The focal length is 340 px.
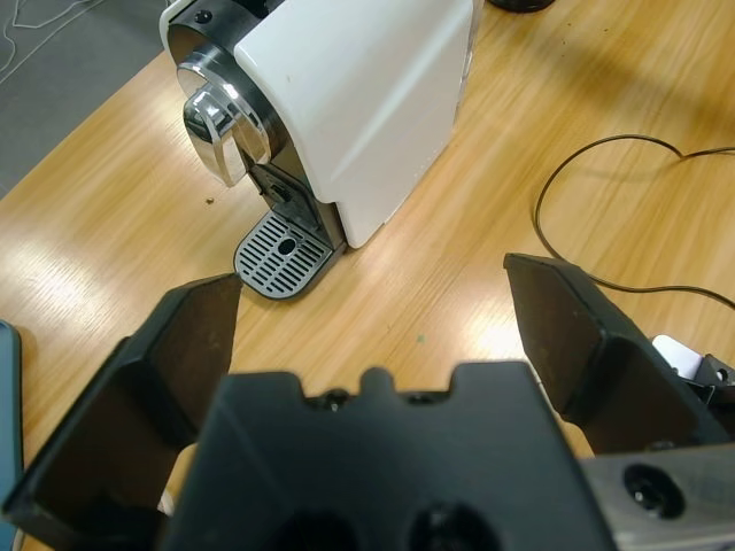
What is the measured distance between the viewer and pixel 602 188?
1.178 feet

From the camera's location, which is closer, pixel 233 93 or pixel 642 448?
pixel 642 448

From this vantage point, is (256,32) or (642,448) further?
(256,32)

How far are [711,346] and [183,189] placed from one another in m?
0.562

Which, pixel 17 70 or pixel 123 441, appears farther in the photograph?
pixel 17 70

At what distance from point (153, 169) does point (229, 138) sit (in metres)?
0.284

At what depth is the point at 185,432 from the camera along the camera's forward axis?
0.086m

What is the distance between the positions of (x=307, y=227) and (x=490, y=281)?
187 millimetres

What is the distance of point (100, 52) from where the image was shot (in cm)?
164.2

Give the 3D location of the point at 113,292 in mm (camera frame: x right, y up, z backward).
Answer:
(-278, 6, -360)

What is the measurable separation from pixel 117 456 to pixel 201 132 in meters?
0.182

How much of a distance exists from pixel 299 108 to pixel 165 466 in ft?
0.562

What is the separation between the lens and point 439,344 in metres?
0.321

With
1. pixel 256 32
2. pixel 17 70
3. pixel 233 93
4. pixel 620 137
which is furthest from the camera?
pixel 17 70

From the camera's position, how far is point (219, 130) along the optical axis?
0.190 m

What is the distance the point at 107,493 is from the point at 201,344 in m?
0.039

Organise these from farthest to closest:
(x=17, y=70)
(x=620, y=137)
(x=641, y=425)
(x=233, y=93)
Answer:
(x=17, y=70) → (x=620, y=137) → (x=233, y=93) → (x=641, y=425)

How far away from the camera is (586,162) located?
1.215 ft

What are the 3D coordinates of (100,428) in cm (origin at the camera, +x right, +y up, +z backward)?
(-5.3, -2.5, -6.5)

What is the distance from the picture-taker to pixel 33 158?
4.734ft

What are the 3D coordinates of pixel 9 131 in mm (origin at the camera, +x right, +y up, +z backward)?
(-1711, 779, -1517)

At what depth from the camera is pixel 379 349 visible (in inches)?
12.73

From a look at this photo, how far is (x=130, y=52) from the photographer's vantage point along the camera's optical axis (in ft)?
5.325
